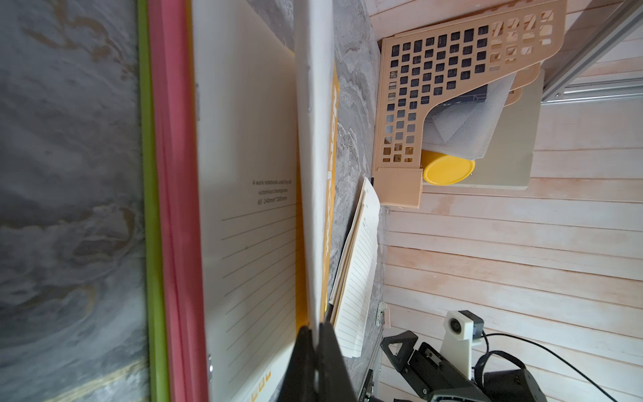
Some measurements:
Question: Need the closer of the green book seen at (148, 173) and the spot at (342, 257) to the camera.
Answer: green book seen at (148, 173)

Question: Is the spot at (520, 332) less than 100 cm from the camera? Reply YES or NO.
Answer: YES

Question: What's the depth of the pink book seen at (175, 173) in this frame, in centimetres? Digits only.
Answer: 8.6

